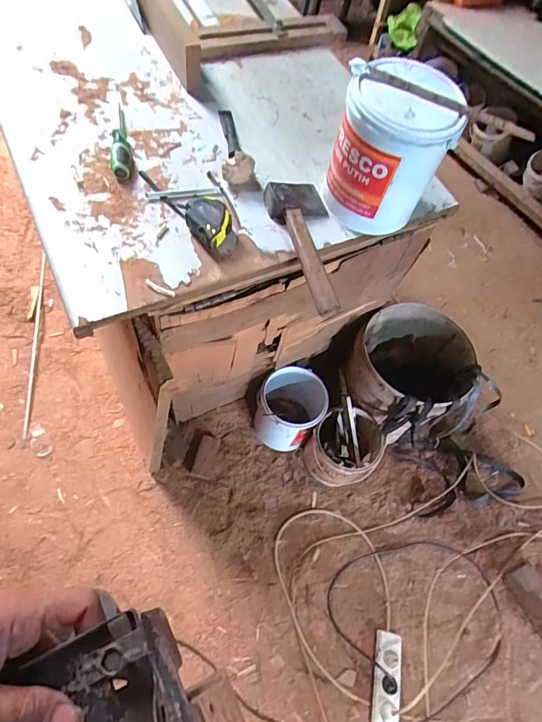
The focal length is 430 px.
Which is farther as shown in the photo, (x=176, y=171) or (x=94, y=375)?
(x=94, y=375)

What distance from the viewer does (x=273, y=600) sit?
1.107m

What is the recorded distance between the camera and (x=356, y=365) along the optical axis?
106.9 cm

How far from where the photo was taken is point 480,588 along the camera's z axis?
1.159 metres

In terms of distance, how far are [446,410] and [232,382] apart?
53.4cm

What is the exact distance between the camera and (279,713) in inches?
39.50

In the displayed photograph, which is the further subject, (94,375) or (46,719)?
(94,375)

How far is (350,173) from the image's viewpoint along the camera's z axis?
25.77 inches

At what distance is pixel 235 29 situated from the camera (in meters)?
0.869

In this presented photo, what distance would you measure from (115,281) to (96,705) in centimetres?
52.5

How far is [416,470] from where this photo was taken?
4.263 ft

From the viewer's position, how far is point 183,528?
117.7 cm

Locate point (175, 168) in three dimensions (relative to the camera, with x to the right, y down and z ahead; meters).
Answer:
(-0.168, -0.338, 0.756)

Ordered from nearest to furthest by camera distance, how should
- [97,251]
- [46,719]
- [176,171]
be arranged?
[46,719]
[97,251]
[176,171]

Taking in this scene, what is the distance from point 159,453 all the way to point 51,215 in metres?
0.617

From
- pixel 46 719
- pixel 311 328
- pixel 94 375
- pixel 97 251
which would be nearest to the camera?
pixel 46 719

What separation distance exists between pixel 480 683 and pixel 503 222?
60.31 inches

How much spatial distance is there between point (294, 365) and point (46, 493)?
0.777 meters

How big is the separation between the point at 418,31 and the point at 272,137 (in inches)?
50.65

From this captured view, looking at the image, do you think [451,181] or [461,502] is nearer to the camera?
[461,502]

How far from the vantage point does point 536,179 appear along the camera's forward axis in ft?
5.282

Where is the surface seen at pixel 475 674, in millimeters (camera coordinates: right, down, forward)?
(505, 774, 1064)

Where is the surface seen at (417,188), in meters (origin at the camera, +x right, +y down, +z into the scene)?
(0.224, -0.263, 0.660)
